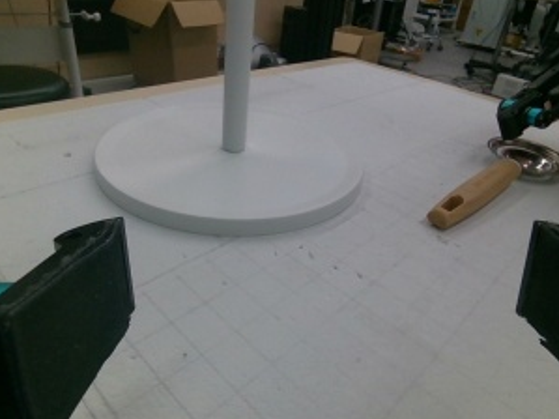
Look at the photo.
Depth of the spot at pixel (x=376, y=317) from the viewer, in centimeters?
~20.3 centimeters

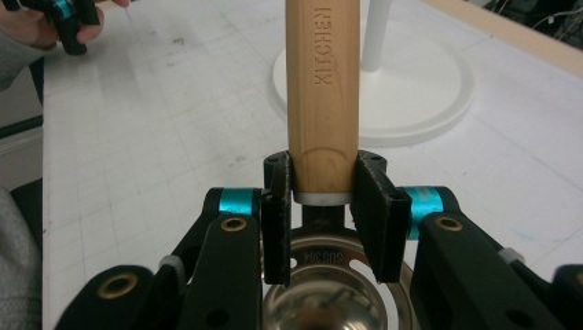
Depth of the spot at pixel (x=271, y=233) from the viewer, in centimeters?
~7.3 centimeters

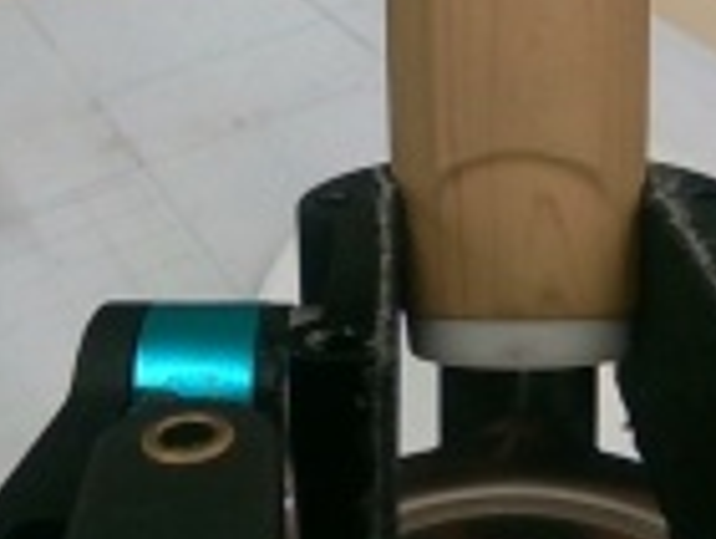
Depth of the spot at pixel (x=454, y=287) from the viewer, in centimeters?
~8.6 centimeters

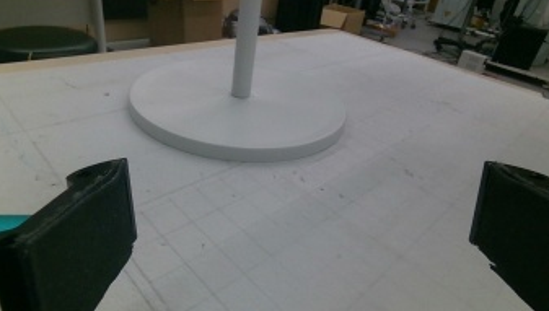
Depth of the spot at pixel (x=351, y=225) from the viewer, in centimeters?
~22.4 centimeters

